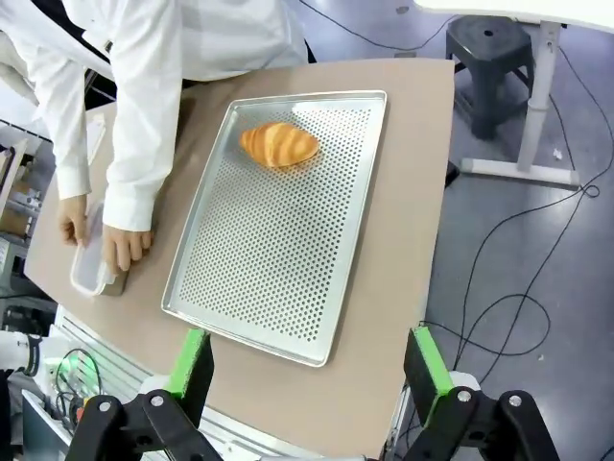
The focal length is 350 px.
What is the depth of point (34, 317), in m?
1.874
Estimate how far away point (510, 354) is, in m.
1.016
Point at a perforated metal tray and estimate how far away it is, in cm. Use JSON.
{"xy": [263, 261], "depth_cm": 50.1}
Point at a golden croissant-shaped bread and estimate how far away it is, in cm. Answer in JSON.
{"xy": [275, 144], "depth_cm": 50.2}
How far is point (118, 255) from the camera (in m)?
0.557
